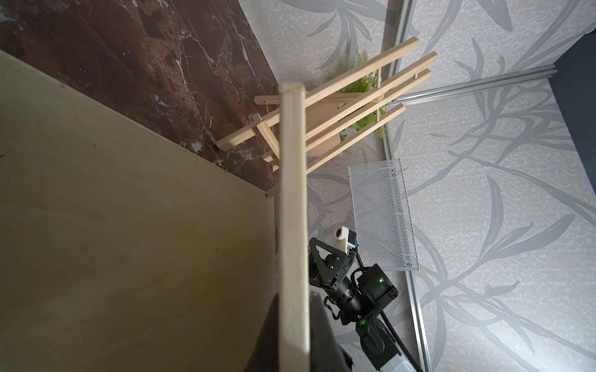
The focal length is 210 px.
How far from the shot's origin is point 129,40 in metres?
0.207

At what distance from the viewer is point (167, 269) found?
219mm

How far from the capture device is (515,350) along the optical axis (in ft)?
2.031

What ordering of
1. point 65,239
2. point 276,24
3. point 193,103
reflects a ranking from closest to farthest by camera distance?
point 65,239
point 193,103
point 276,24

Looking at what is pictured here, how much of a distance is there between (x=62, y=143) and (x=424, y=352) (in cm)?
92.1

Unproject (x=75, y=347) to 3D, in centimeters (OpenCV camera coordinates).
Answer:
(-15.0, 10.3, 14.1)

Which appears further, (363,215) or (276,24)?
(363,215)

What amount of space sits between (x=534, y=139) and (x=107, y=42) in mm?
1139

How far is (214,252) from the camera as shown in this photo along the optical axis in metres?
0.290

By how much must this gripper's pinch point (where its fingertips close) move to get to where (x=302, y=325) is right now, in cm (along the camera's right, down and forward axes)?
(0.1, -1.5, -3.8)

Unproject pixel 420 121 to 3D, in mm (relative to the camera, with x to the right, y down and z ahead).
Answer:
(501, -239, 844)

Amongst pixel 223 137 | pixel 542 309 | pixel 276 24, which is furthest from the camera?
pixel 542 309

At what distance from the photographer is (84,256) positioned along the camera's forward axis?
0.505 feet

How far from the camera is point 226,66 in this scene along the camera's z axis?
38.4 cm

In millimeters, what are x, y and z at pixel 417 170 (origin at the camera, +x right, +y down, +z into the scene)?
(466, -52, 807)

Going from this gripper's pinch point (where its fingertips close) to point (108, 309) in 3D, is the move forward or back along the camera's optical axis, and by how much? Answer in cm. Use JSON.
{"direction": "forward", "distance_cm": 6.8}

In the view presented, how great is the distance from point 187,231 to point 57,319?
0.120 m

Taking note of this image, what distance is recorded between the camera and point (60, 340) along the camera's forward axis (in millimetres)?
136

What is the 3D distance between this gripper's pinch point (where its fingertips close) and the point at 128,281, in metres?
0.172

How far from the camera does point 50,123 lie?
0.141 meters

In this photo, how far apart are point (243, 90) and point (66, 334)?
0.418 metres

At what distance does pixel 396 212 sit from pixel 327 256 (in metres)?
0.431

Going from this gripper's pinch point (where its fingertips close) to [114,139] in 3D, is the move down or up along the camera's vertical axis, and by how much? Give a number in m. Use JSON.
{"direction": "up", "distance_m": 0.087}

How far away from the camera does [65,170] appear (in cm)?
14.8

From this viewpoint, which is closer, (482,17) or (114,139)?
(114,139)

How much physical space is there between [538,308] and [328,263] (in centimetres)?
71.8
